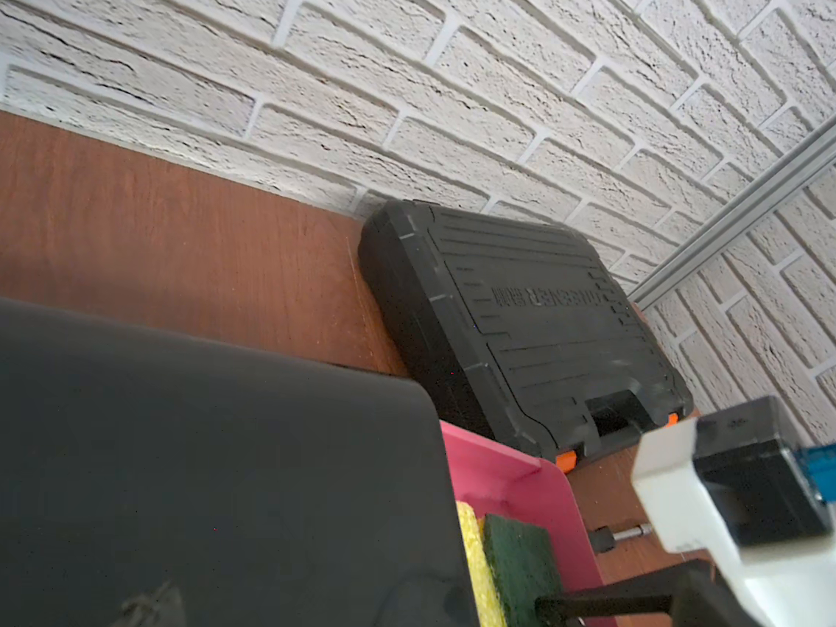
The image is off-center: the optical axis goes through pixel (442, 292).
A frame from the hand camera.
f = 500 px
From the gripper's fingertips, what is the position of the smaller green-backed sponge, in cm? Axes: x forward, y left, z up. (16.5, -4.5, -7.2)
